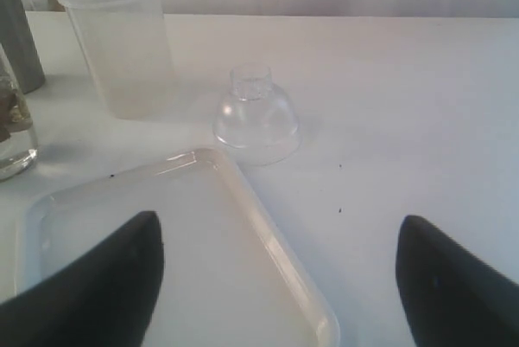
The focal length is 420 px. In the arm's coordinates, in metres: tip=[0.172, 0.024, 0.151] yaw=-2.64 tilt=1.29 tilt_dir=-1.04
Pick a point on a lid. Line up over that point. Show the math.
Lid: at (256, 117)
Where the gripper would land: below the image
Error right in the image ≈ -0.027 m
Error up in the image ≈ 0.259 m
Image right, in the arm's axes = (cos(yaw), sin(yaw)) = (cos(-2.64), sin(-2.64)) = (-0.877, -0.481)
Image up, in the arm's axes = (-sin(yaw), cos(yaw)) = (0.481, -0.877)
Move = error right × image right + error up × image up = -0.027 × (-0.877, -0.481) + 0.259 × (0.481, -0.877) = (0.148, -0.214) m
New position = tip + move = (0.172, 0.024) + (0.148, -0.214) = (0.320, -0.190) m
Length of the move = √(0.148² + (-0.214)²) = 0.260 m
Lined up before the move (within 0.02 m)? 0.260 ≥ 0.02, so no
